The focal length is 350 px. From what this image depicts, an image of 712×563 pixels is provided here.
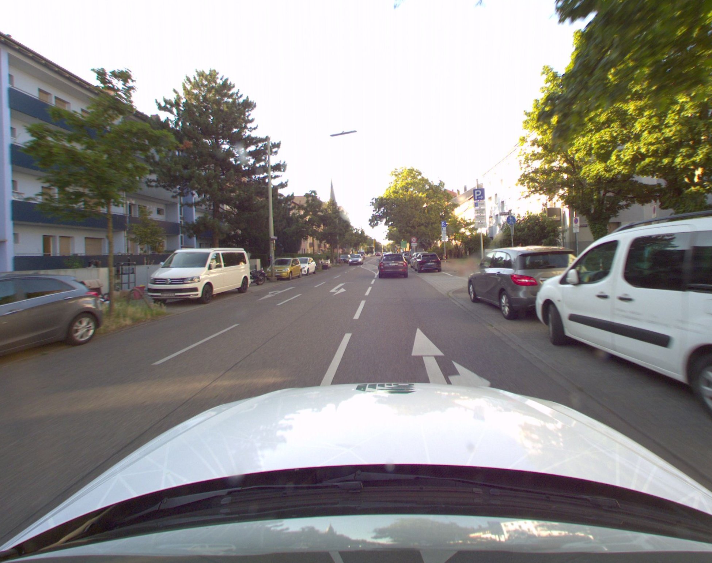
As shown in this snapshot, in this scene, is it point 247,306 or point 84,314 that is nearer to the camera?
point 84,314

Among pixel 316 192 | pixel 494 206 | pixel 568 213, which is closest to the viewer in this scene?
pixel 568 213

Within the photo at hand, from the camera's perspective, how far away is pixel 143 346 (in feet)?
23.5

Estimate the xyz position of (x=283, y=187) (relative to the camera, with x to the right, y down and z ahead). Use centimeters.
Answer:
(-582, -758, 2876)

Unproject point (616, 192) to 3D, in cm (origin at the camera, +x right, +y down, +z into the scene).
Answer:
(1624, -546, 2056)

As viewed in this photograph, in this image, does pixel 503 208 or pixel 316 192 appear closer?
pixel 316 192

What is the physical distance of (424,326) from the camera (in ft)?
23.8

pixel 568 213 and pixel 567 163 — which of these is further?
pixel 568 213

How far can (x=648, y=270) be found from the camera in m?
3.47

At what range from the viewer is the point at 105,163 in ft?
27.0

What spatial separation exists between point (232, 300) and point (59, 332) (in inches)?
283

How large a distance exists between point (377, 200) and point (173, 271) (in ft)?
116

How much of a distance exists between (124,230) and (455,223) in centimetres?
3716

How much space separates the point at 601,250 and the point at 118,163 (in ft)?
35.3

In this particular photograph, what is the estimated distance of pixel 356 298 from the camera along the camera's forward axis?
12.0 metres

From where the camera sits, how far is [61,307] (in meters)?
7.29

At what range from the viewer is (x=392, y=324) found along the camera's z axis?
25.0 ft

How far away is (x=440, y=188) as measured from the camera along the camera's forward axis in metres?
45.9

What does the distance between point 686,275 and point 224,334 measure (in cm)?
731

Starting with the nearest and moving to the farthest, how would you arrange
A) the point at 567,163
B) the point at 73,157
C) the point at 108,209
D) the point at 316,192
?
the point at 73,157
the point at 108,209
the point at 567,163
the point at 316,192

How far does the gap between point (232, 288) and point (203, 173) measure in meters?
10.6

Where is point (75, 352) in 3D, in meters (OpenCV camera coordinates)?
(-5.24, 1.29, 7.23)

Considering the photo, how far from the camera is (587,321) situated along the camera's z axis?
177 inches
